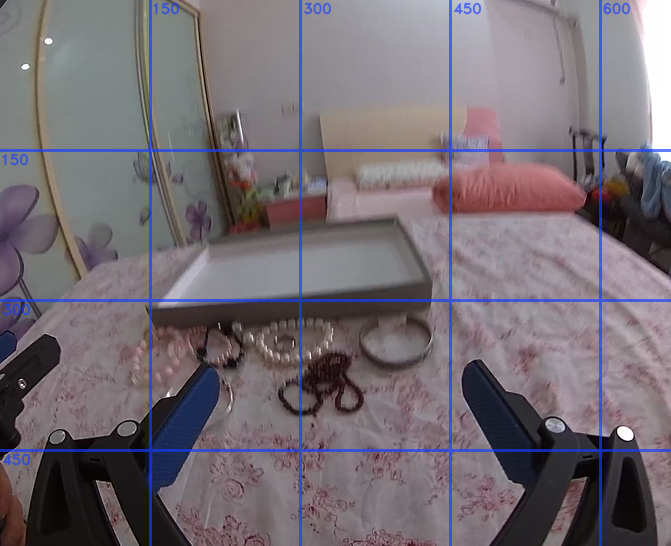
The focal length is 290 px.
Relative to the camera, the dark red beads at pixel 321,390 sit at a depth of 0.2 m.
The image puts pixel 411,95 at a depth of 1.9 m.
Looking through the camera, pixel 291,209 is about 2.0 m away.
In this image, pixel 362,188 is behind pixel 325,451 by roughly 1.7 m.
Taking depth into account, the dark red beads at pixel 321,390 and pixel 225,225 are 2.3 m apart.
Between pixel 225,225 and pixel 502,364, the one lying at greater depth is pixel 225,225.
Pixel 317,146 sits 2.1 m from the camera.
